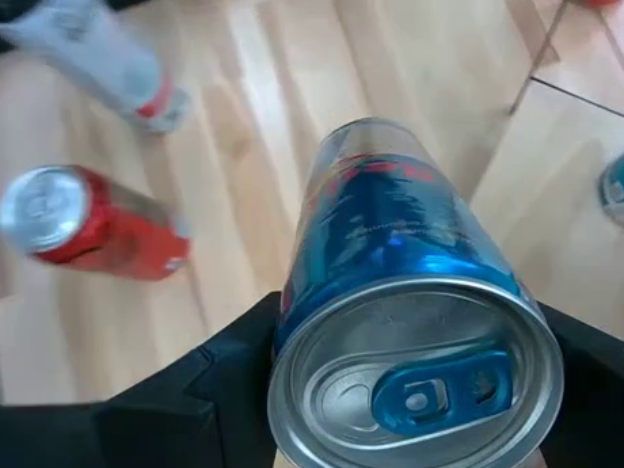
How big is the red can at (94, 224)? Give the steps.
Actual size ≈ 12.7 cm
Edges: (4, 194), (187, 255)
Size in pixels = √((187 - 4)² + (255 - 194)²) = 193 px
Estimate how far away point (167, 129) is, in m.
0.39
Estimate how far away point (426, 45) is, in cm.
38.9
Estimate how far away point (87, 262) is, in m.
0.28
